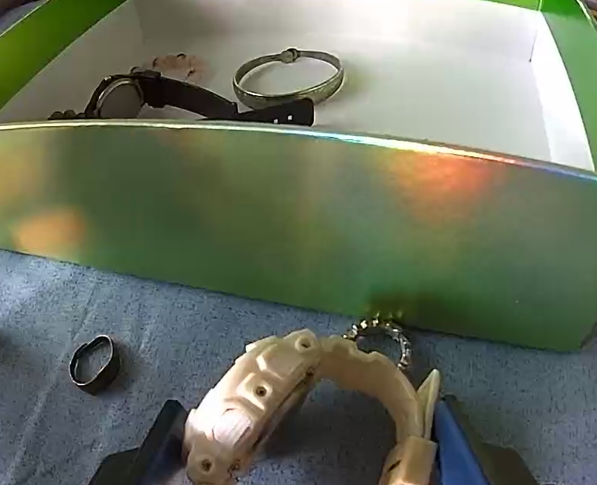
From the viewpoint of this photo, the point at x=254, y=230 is 132 mm away.
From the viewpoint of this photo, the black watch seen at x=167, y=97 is 237 mm away.
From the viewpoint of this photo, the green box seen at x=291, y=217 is 124 mm away.
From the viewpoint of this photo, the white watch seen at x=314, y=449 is 129 mm away.
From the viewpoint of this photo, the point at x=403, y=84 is 244 mm away.
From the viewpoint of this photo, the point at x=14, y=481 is 126 mm away.
